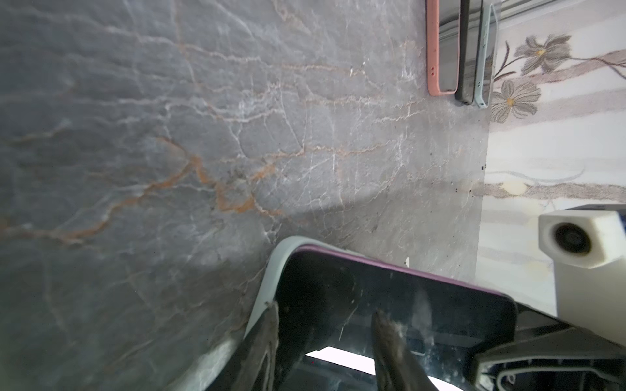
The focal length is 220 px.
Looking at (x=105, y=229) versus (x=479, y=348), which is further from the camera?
(x=479, y=348)

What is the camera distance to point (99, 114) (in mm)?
62

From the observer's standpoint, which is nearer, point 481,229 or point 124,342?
point 124,342

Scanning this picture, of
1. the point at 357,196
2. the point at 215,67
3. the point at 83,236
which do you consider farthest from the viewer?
the point at 357,196

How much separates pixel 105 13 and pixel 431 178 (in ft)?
0.916

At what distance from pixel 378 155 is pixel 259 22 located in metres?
0.114

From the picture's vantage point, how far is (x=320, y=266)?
4.07 inches

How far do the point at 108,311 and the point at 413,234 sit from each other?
23.6cm

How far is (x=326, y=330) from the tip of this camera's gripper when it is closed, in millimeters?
14

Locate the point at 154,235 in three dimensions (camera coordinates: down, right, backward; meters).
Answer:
(0.014, -0.056, -0.074)

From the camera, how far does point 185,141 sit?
3.06 inches

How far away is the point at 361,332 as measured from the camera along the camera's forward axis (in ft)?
0.352

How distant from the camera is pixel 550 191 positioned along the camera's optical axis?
515 mm

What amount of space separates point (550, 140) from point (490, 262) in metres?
0.315

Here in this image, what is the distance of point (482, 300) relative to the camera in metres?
0.126

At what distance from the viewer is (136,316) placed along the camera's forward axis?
72 mm

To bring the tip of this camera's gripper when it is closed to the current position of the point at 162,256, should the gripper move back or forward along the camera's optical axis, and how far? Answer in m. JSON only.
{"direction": "back", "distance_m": 0.018}

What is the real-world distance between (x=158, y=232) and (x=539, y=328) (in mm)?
221

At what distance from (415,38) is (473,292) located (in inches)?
7.89

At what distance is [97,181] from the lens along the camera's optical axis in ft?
0.207

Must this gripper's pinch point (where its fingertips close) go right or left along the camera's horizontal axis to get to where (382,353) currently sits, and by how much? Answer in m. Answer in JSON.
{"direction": "right", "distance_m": 0.022}

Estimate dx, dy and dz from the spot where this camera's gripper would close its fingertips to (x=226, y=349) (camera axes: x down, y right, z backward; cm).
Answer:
(1.3, -4.0, -0.1)

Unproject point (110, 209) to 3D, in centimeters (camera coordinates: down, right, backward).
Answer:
(0.5, -6.3, -6.5)

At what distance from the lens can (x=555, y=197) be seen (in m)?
0.510

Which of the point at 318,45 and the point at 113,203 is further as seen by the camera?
the point at 318,45

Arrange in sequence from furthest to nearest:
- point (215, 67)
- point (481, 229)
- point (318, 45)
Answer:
1. point (481, 229)
2. point (318, 45)
3. point (215, 67)

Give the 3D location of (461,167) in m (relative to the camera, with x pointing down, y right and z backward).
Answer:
(-0.039, 0.230, -0.357)
